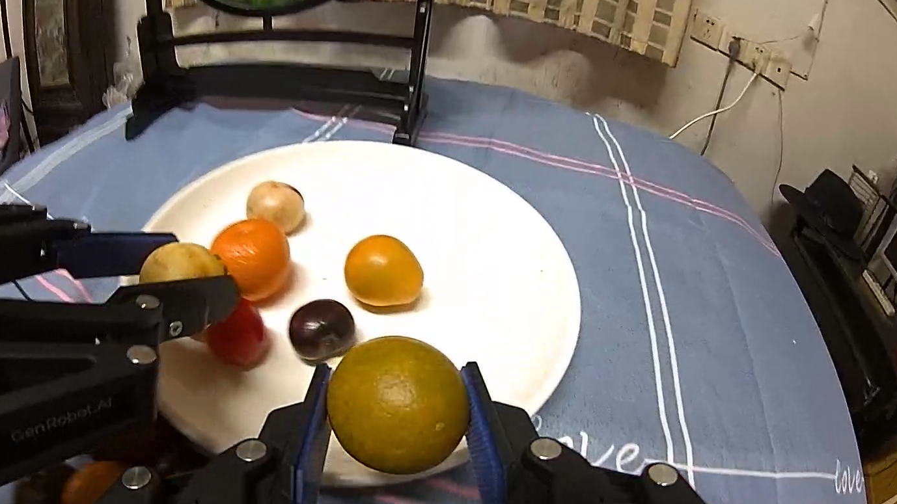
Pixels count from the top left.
Need depth of the white oval plate from the camera. (in mm) Answer in JSON.
Answer:
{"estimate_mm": 224}
distance from camera to the smooth yellow-green fruit at (396, 401) (mm)? Answer in JSON.
Answer:
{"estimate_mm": 93}
Width of the smooth yellow-green fruit at (396, 401) please. (in mm) Answer in JSON.
Answer:
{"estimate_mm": 37}
Estimate the true distance between the white oval plate at (496, 304) and the smooth yellow-green fruit at (396, 401). (in mm) Answer in JSON.
Answer:
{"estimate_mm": 144}
